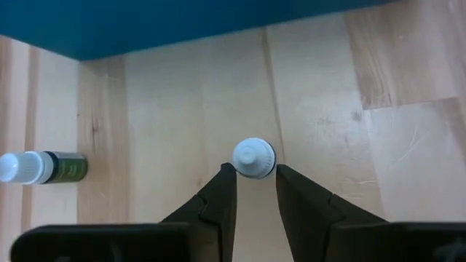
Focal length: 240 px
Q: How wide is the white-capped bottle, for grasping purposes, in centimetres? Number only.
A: 2.1
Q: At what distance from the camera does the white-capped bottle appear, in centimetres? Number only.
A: 10.5
